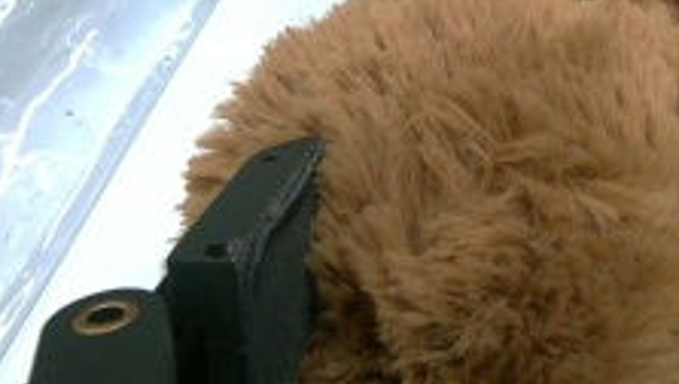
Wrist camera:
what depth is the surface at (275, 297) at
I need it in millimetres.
79 millimetres.

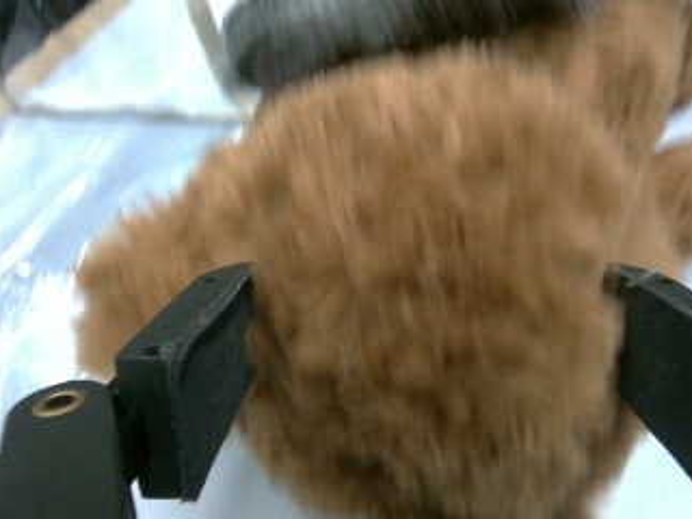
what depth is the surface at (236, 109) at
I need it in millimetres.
314 millimetres.

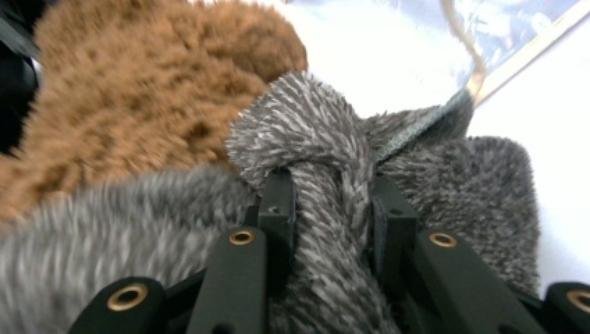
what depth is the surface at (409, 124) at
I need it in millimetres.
108 millimetres.

